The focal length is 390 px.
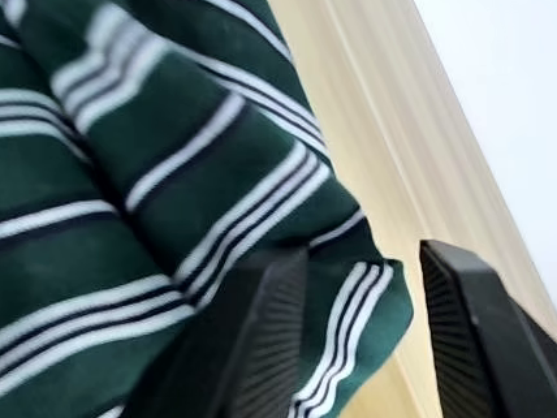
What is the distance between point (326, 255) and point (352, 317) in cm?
2.0

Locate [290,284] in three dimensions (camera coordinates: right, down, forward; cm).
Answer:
(0.3, 1.6, 8.3)

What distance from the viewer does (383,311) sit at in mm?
111

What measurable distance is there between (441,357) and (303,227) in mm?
44

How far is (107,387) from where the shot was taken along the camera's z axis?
0.083 m

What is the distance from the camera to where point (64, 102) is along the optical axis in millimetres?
94

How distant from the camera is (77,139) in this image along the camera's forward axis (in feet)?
0.313

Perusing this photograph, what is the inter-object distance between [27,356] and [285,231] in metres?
0.058

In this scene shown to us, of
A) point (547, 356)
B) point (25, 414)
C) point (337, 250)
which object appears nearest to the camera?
point (547, 356)

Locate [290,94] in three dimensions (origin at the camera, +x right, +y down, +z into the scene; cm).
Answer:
(0.4, -3.6, 12.5)

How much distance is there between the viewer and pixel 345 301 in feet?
0.351

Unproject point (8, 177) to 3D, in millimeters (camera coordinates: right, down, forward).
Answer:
(-54, -6, 87)

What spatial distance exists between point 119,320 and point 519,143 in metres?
0.594

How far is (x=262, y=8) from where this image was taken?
0.414 ft

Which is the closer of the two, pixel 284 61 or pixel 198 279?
pixel 198 279

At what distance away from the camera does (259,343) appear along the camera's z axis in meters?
0.063

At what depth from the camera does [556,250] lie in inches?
20.90

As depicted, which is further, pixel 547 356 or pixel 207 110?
pixel 207 110

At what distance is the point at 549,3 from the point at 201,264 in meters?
0.598

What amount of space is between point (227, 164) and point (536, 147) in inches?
22.46

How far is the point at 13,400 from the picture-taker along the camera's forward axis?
7.9 cm

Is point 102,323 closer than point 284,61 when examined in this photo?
Yes

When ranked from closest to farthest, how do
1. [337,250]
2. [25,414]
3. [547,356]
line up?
[547,356]
[25,414]
[337,250]
